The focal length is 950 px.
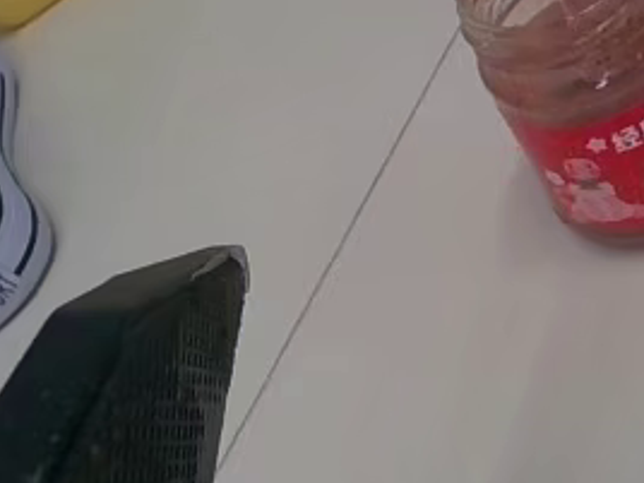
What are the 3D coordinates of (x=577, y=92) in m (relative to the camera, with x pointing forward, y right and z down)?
(0.212, 0.059, -0.034)

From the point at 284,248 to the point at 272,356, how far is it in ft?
0.151

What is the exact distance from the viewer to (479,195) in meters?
0.304

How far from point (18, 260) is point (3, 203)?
2.7 cm

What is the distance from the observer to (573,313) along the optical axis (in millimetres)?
254

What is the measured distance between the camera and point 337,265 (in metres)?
0.320

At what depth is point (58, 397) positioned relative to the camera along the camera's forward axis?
0.234ft

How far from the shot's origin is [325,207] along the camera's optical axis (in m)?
0.344

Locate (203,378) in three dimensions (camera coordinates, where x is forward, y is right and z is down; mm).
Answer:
(93, -11, 13)

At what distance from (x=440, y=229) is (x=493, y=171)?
1.04 inches

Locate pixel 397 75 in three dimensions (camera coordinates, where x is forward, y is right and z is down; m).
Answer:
(0.372, 0.030, -0.066)

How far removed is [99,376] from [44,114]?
0.473 metres

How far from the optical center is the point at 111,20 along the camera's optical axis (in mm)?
564

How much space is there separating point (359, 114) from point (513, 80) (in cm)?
15.5

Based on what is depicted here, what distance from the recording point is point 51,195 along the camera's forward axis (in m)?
0.455

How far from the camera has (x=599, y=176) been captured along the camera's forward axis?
23.2cm

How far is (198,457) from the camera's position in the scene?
90 millimetres
